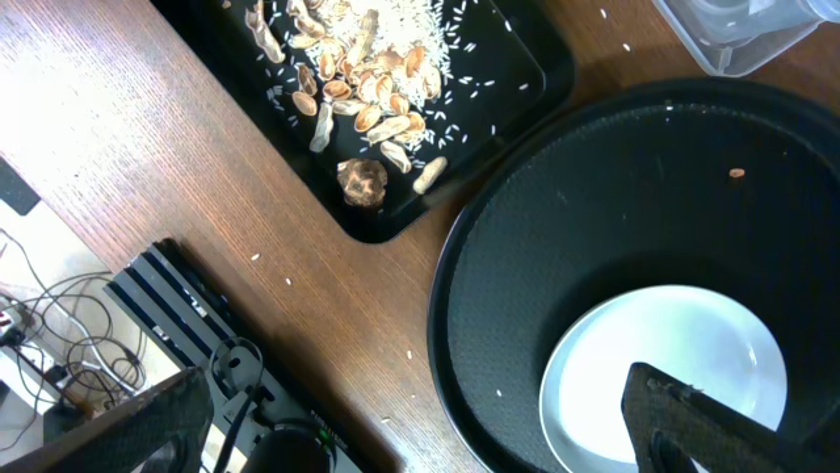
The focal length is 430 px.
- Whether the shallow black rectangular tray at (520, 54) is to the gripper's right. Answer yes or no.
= yes
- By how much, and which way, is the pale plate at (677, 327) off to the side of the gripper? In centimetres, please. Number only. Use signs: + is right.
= 20.2
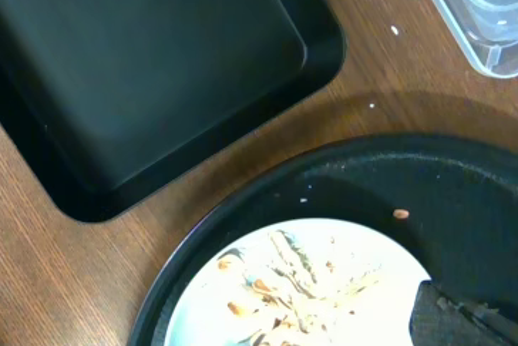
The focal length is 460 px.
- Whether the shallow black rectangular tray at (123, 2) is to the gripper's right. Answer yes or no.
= no
